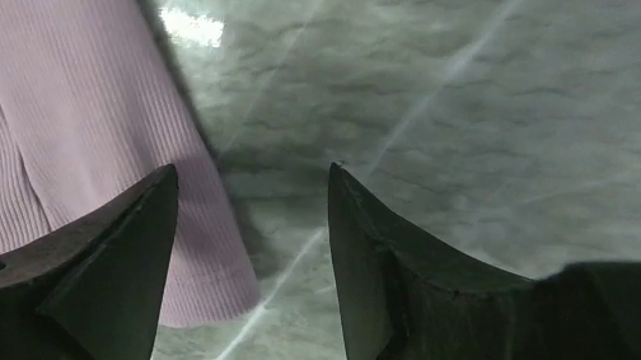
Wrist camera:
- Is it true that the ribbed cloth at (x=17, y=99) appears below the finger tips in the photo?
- No
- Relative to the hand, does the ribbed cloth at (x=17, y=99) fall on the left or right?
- Left
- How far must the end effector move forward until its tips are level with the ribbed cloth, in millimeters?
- 20 mm
